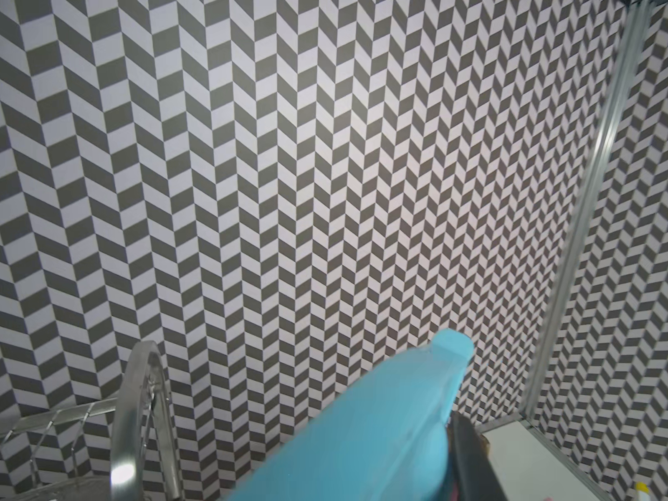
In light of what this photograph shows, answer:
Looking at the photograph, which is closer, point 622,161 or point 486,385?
point 622,161

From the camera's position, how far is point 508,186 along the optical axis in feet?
1.692

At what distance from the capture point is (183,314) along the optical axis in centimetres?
43.2

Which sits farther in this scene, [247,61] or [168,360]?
[168,360]

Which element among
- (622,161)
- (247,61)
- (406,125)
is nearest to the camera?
(247,61)

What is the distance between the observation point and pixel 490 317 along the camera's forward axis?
597mm

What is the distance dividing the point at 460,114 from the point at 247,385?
0.555 m

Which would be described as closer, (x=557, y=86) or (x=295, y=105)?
(x=295, y=105)

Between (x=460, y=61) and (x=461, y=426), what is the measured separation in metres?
0.512

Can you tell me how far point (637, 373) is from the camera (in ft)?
1.566

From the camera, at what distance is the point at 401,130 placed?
43.7 centimetres

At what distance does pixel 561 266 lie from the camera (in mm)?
615

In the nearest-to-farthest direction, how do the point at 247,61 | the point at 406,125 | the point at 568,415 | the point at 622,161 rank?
the point at 247,61
the point at 406,125
the point at 622,161
the point at 568,415

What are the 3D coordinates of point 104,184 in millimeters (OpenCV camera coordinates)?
(-258, -69, 374)

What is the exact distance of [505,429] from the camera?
0.669 metres

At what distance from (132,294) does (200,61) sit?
0.933 feet

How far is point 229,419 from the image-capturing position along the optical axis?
0.492 meters

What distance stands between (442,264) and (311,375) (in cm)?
31.6

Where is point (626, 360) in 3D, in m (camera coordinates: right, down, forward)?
(0.630, 0.221, 0.497)

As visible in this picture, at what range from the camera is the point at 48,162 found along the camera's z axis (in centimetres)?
35.9

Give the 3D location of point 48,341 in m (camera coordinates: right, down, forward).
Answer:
(-0.345, 0.107, 0.402)

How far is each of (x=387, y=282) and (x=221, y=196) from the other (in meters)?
0.293

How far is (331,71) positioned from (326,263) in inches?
10.17
